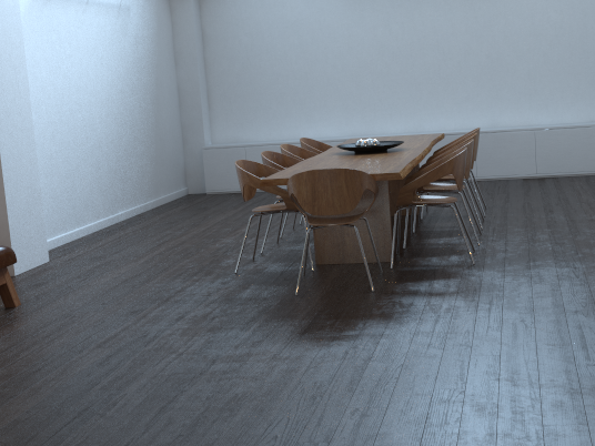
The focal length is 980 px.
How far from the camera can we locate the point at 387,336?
5.35m

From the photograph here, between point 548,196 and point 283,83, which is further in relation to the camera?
point 283,83

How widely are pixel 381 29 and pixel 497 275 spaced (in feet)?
21.7

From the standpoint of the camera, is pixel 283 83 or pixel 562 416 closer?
pixel 562 416

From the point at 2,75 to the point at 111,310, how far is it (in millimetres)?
2573

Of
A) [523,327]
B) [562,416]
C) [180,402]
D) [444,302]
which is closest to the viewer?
[562,416]

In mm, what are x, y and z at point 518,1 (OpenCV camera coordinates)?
(2775, -2777, 12180)

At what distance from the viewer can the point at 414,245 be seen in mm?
8042

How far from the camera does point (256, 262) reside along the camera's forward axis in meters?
7.87

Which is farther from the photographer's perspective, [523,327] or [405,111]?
[405,111]

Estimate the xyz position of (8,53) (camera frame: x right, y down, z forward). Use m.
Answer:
(-2.34, -1.38, 8.17)

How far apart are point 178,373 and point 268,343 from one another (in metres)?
0.61

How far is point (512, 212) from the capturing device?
941 cm

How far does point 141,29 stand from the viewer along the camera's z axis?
38.9 feet

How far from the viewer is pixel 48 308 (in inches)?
266

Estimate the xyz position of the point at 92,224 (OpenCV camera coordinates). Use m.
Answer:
(-2.10, 0.02, 10.27)

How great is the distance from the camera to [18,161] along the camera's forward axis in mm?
8252

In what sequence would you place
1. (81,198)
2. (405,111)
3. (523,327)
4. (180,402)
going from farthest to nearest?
(405,111) > (81,198) > (523,327) > (180,402)

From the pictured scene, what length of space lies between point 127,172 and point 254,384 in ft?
22.6

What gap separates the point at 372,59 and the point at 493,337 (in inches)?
315

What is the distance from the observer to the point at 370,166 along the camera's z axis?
715 cm

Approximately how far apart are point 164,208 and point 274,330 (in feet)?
21.0

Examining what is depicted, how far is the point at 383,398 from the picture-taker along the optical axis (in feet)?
14.2
